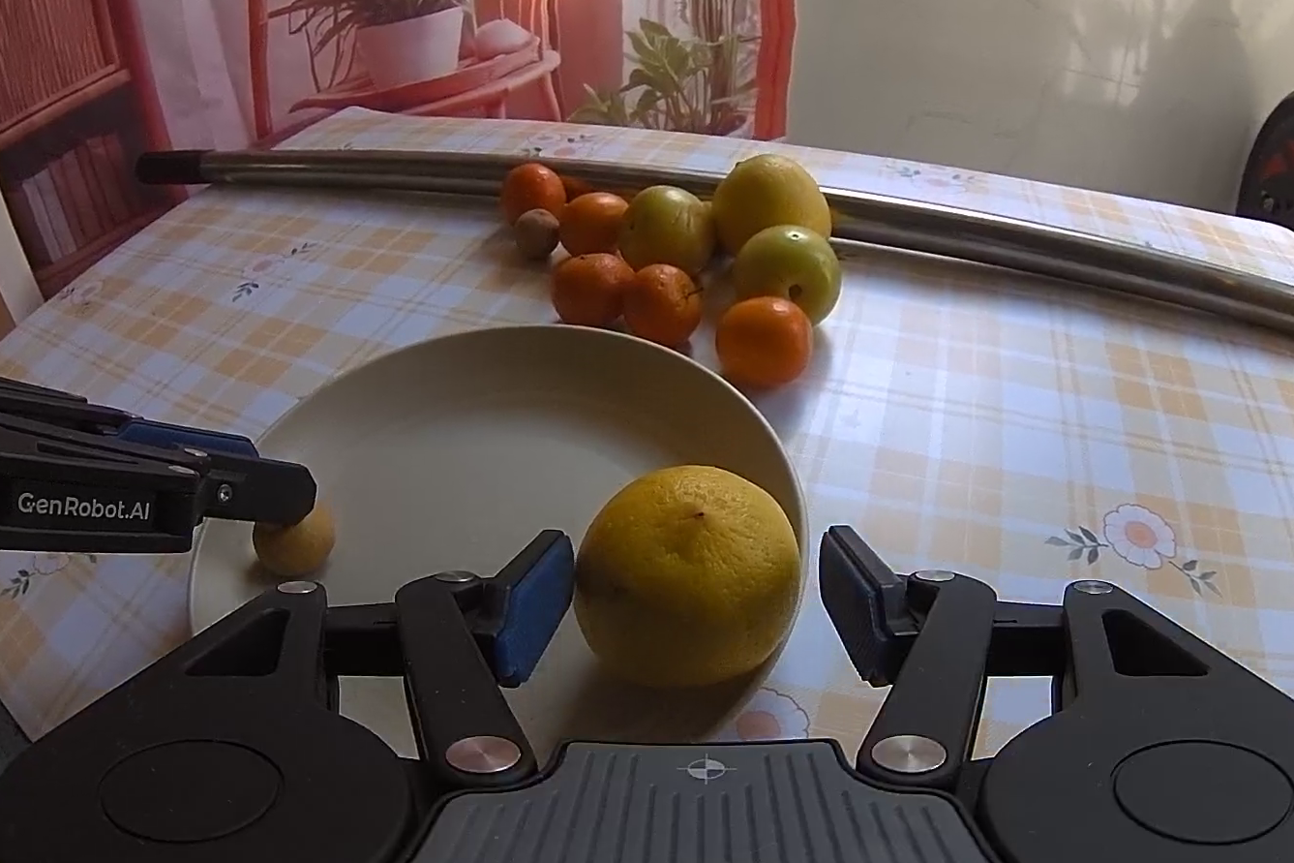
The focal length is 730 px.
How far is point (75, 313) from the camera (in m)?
0.356
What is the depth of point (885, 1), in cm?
121.1
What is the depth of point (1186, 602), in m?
0.196
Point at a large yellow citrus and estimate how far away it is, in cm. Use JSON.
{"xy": [690, 559], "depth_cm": 12.4}
